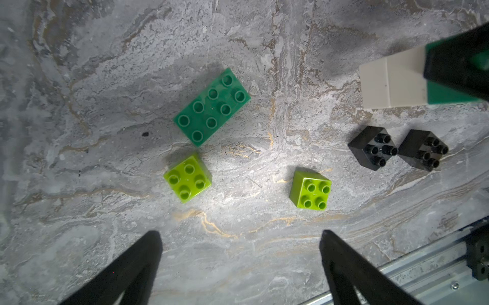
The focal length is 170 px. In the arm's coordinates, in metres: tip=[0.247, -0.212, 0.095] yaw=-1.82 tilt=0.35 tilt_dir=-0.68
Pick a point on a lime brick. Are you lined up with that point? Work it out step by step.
Lime brick: pixel (189, 178)
Going straight down, the gripper lands at: (229, 185)
Offset right in the image ≈ -0.036 m
Offset up in the image ≈ 0.016 m
Image right, in the arm's axes = (cos(yaw), sin(yaw)) = (cos(-1.82), sin(-1.82)) = (-0.247, -0.969)
Image up, in the arm's axes = (-sin(yaw), cos(yaw)) = (0.969, -0.247)
Move = offset right · image right + offset up · image up = -0.036 · (-0.247, -0.969) + 0.016 · (0.969, -0.247) = (0.024, 0.031) m
Goal = tip + move = (0.247, -0.212) + (0.024, 0.031) = (0.271, -0.181) m
Distance to move = √(0.024² + 0.031²) = 0.039 m
Lined up (within 0.02 m)? 0.039 ≥ 0.02, so no
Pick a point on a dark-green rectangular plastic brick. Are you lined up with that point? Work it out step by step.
Dark-green rectangular plastic brick: pixel (225, 96)
Going straight down, the gripper lands at: (229, 185)
Offset right in the image ≈ -0.004 m
Offset up in the image ≈ 0.081 m
Image right, in the arm's axes = (cos(yaw), sin(yaw)) = (cos(-1.82), sin(-1.82)) = (-0.247, -0.969)
Image up, in the arm's axes = (-sin(yaw), cos(yaw)) = (0.969, -0.247)
Move = offset right · image right + offset up · image up = -0.004 · (-0.247, -0.969) + 0.081 · (0.969, -0.247) = (0.079, -0.016) m
Goal = tip + move = (0.247, -0.212) + (0.079, -0.016) = (0.326, -0.228) m
Distance to move = √(0.079² + (-0.016)²) = 0.081 m
Lined up (within 0.02 m)? 0.081 ≥ 0.02, so no
